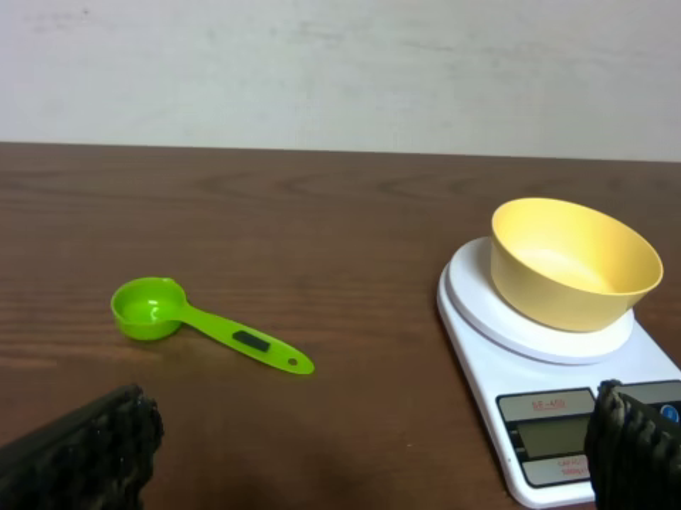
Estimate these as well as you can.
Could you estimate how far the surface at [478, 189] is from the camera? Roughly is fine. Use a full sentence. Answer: Measured from the camera, the surface at [478, 189] is 56 cm away.
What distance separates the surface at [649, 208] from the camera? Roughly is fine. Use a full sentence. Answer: From the viewpoint of this photo, the surface at [649, 208] is 55 cm away.
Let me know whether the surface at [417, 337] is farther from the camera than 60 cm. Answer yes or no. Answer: No
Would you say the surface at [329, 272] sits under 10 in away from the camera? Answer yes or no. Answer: No
